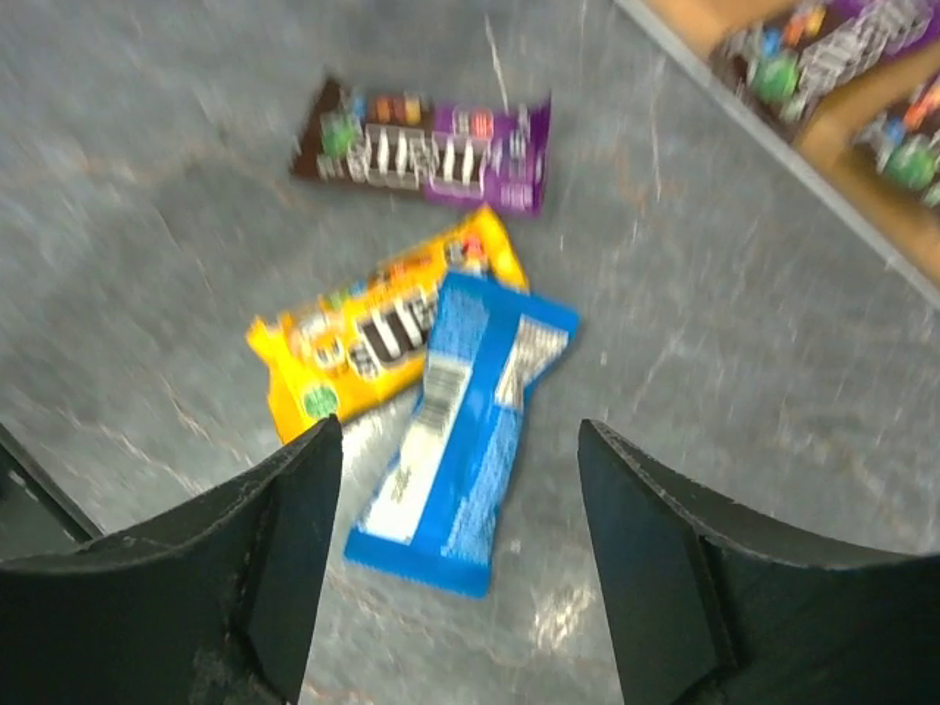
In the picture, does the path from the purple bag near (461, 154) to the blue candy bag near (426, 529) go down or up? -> Down.
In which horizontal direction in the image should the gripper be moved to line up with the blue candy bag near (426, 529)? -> Left.
